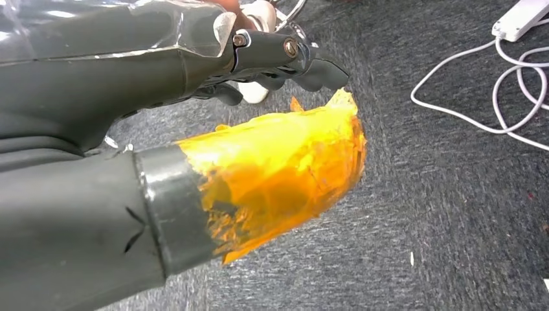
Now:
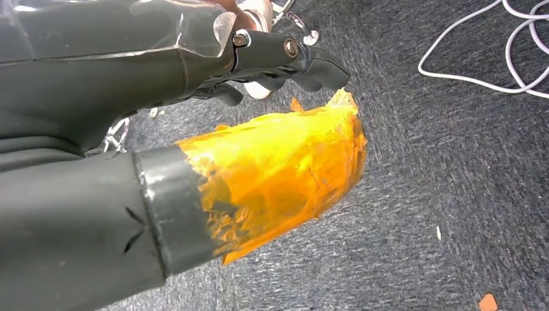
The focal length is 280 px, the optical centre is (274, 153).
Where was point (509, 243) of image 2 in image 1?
[475, 276]
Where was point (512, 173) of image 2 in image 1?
[486, 210]
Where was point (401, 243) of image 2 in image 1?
[375, 264]
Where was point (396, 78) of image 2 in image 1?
[389, 102]
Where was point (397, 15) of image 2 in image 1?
[397, 41]
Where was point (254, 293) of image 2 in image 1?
[225, 298]
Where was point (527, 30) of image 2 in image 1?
[515, 74]
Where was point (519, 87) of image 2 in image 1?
[501, 128]
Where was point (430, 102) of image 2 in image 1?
[418, 130]
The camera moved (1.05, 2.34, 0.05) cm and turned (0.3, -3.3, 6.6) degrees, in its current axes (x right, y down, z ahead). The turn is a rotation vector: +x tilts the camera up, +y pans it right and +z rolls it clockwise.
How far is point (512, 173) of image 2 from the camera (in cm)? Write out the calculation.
Same point in image 1: (486, 210)
Lens distortion: small
With the camera's turn undone = (486, 210) rotated by (-0.3, 3.3, -6.6) degrees = (518, 187)
Shift in y = 187 - 173 = 14 px
Pixels from centre = 187 - 153 = 34 px
Depth = (focal length * move down - pixels from centre * move ahead) / shift = (280 * 2.34 - 34 * 0.05) / 14 = (655.2 - 1.7) / 14 = 653.5 / 14 = 46.7 cm
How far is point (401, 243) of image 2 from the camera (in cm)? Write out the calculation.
Same point in image 1: (375, 264)
Lens distortion: small
With the camera's turn undone = (375, 264) rotated by (-0.3, 3.3, -6.6) degrees = (406, 255)
Shift in y = 255 - 243 = 12 px
Pixels from centre = 255 - 153 = 102 px
Depth = (focal length * move down - pixels from centre * move ahead) / shift = (280 * 2.34 - 102 * 0.05) / 12 = (655.2 - 5.1) / 12 = 650.1 / 12 = 54.2 cm
